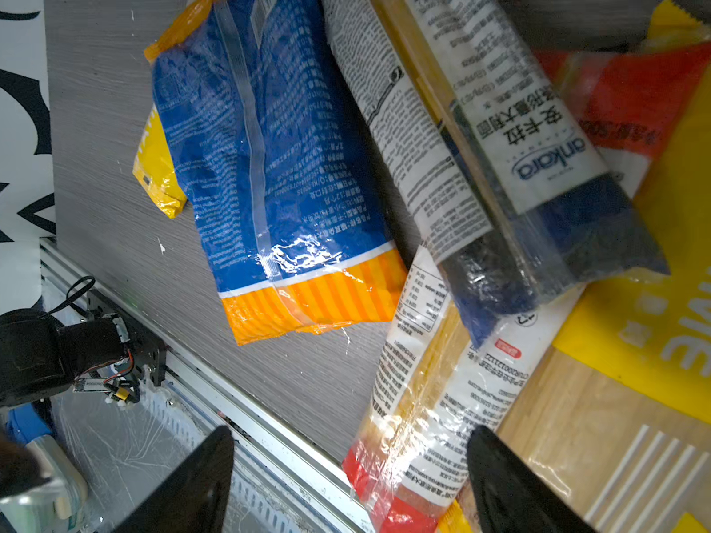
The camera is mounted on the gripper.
The segment joining the red-ended pack at (x=430, y=392) and the blue-ended pack at (x=545, y=184) has a length of 4.4in.
The distance of the surface at (x=646, y=19) from the blue-orange bag at (x=277, y=184) is about 8.1in.
As far as I can tell, the blue-orange bag at (x=277, y=184) is 7.8in from the camera.
